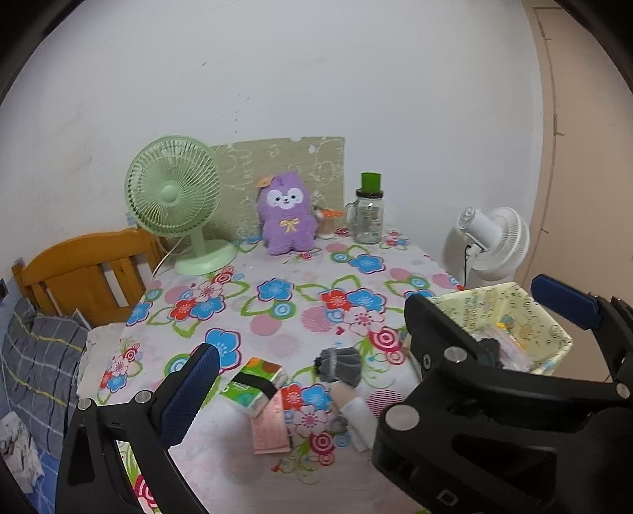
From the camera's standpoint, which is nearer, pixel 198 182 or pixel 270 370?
pixel 270 370

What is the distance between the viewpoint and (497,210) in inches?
27.70

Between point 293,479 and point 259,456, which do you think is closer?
point 293,479

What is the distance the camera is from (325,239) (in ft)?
2.182

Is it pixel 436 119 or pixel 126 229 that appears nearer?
pixel 126 229

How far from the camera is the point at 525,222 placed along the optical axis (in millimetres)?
607

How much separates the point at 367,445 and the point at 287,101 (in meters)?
0.730

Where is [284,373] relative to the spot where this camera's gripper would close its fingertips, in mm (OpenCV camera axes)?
(-42, 85, 149)

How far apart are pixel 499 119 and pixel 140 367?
4.349 feet

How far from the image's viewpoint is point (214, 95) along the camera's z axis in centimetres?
46.5

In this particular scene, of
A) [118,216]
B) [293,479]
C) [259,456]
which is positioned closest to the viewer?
[293,479]

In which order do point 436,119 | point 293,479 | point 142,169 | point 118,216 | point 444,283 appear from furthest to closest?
point 436,119
point 118,216
point 444,283
point 142,169
point 293,479

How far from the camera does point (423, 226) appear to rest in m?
0.815

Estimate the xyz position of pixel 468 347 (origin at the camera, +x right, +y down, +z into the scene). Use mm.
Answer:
(47, 22, 64)

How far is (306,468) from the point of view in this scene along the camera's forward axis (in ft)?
0.635

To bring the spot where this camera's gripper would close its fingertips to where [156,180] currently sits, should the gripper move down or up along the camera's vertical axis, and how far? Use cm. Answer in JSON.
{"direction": "up", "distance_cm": 21.5}

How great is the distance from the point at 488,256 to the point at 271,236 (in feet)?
2.340

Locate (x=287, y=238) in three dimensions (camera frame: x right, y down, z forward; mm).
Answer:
(-76, -91, 577)

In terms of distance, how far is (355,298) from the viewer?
17.32 inches

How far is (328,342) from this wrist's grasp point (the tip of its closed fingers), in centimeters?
23.0

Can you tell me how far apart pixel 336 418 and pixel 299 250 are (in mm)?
427

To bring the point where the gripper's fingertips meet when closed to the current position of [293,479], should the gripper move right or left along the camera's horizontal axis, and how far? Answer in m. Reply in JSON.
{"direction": "left", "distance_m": 0.025}

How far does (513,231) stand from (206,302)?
902 millimetres

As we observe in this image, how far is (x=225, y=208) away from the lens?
25.19 inches

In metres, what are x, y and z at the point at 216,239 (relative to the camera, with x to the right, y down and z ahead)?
(-0.289, -0.103, 0.639)

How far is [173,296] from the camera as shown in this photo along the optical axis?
0.450 metres

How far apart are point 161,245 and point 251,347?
47.6cm
